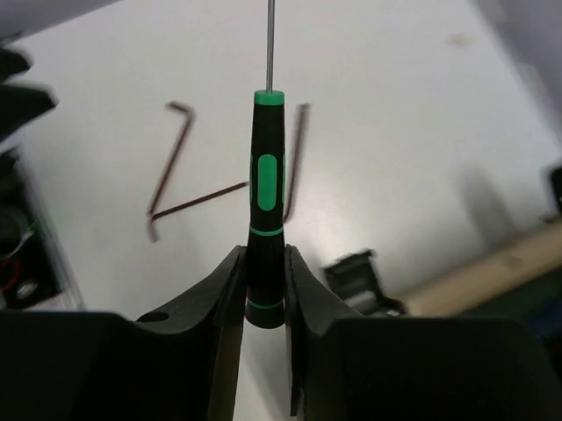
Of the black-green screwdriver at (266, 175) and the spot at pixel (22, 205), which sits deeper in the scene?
the spot at pixel (22, 205)
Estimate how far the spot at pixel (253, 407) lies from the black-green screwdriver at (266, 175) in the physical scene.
roughly 41.0 centimetres
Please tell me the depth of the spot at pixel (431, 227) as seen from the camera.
roughly 47.5 centimetres
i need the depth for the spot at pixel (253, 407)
roughly 43.6 centimetres
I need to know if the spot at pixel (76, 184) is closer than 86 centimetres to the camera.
yep
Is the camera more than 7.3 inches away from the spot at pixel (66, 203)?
yep
